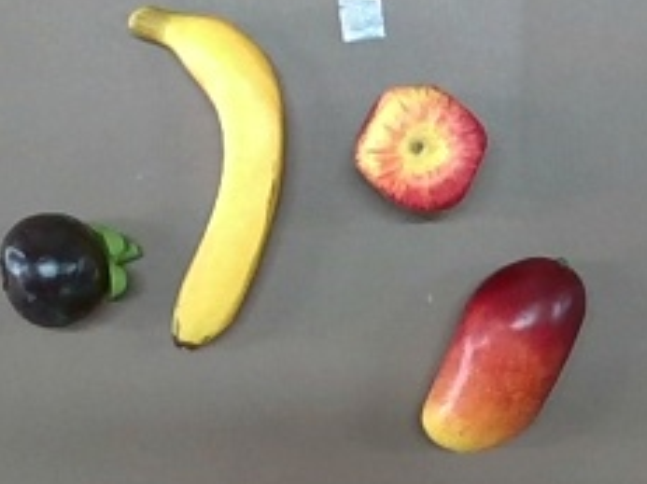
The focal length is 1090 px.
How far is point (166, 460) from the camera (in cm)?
64.0
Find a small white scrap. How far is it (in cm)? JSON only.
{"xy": [359, 6], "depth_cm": 62.0}
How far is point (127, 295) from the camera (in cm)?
63.1
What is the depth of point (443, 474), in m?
0.647
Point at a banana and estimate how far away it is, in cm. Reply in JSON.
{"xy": [217, 51], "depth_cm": 59.2}
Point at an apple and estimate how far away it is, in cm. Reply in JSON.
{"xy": [424, 141], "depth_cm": 56.8}
